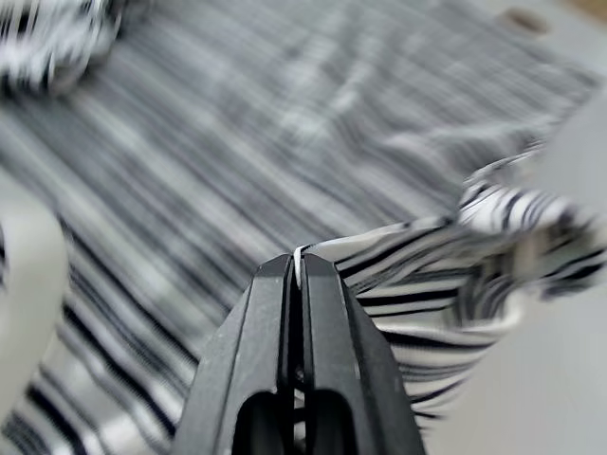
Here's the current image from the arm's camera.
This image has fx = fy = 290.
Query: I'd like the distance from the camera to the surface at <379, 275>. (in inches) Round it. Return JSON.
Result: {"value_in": 5}
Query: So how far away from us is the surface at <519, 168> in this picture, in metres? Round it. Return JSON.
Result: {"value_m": 0.18}
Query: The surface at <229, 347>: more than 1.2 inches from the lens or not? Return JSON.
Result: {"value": true}
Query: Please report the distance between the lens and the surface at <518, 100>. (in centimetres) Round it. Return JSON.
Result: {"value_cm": 22}
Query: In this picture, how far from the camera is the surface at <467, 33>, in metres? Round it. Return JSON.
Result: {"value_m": 0.26}
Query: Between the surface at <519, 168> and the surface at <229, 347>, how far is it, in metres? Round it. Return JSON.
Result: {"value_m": 0.20}
